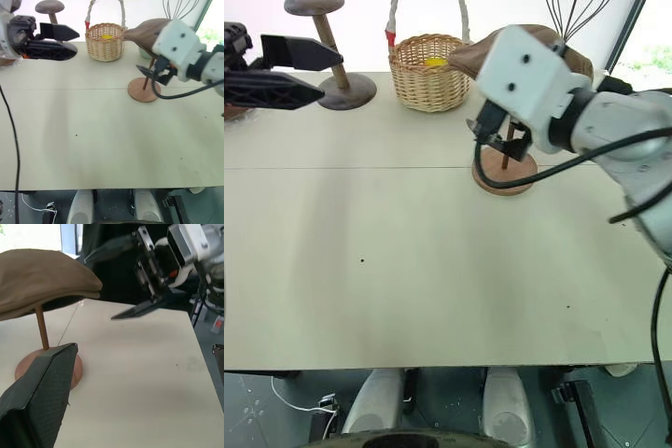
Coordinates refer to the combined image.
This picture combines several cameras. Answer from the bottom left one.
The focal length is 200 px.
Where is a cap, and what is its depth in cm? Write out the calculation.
Position in the image: (26, 282)
Edges: (20, 248), (35, 308)
Size in the image = √((35 − 20)² + (308 − 248)²) = 62 px
Physical size ≈ 8.9 cm
Distance from the camera = focal length × physical size ÷ size in the image = 200 × 8.9 ÷ 62 = 28.7 cm
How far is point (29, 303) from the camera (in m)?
0.262
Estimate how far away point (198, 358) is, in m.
0.526
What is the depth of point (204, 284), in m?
0.334
